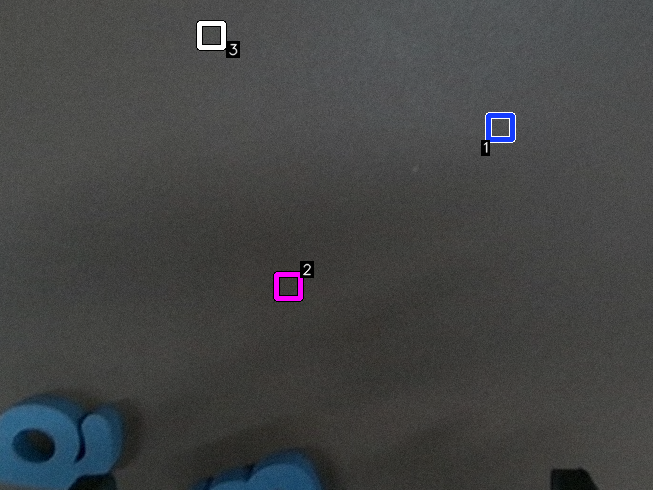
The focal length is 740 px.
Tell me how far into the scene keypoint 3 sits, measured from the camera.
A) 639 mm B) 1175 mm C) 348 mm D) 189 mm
D
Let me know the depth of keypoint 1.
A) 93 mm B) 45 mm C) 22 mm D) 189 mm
D
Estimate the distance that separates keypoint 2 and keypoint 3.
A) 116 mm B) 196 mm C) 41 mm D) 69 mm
D
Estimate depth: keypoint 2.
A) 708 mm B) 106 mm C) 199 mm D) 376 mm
C
